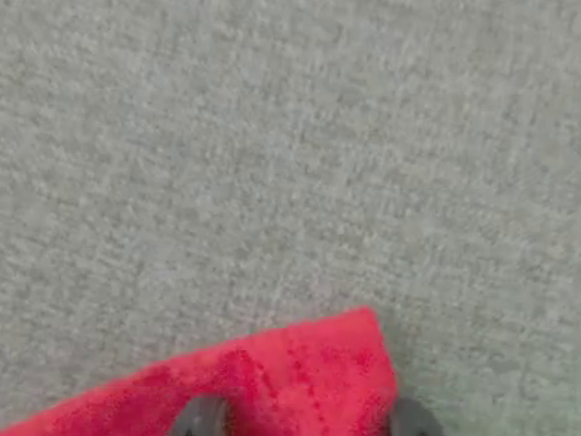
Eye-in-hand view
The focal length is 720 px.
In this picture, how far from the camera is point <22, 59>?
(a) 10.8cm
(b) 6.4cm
a
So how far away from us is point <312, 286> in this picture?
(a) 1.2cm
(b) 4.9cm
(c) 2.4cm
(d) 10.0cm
d
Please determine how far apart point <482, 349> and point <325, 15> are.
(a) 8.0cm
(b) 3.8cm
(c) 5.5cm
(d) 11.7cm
c
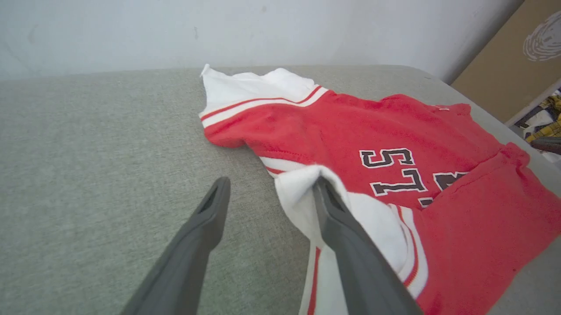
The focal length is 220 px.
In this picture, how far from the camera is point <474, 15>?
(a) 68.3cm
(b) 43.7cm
a
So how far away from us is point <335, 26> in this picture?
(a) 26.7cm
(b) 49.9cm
b
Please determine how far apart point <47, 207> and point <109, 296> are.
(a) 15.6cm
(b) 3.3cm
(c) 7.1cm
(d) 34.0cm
c
